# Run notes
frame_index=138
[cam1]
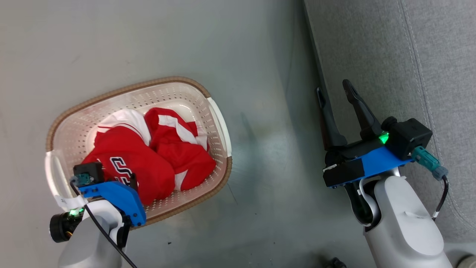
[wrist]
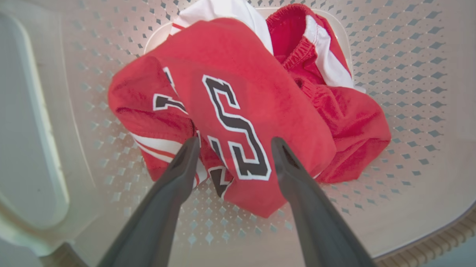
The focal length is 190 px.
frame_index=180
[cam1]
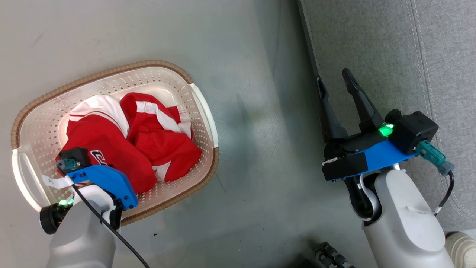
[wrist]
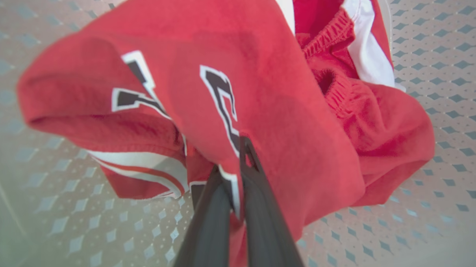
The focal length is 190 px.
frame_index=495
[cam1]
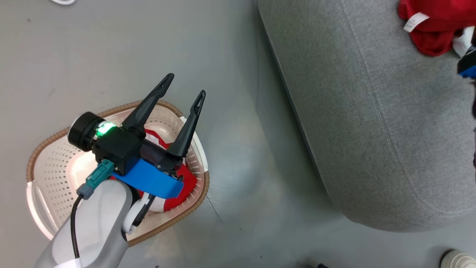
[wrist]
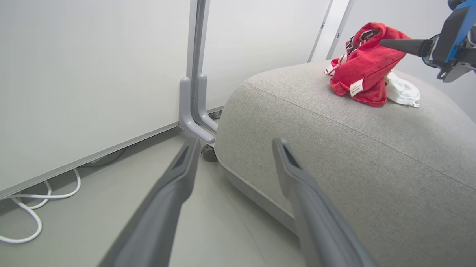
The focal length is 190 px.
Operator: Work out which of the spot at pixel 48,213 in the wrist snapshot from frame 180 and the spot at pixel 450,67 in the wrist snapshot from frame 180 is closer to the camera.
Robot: the spot at pixel 48,213 in the wrist snapshot from frame 180
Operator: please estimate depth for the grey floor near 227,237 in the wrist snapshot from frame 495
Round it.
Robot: 47 cm
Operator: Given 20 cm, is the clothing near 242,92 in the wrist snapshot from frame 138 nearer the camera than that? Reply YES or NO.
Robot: YES
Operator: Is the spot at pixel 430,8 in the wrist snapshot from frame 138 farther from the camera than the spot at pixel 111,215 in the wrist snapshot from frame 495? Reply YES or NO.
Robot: NO
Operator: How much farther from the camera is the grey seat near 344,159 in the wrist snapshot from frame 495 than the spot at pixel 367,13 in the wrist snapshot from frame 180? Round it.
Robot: 17 cm
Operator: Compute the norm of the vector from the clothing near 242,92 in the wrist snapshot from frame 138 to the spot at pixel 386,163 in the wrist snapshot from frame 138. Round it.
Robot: 17 cm
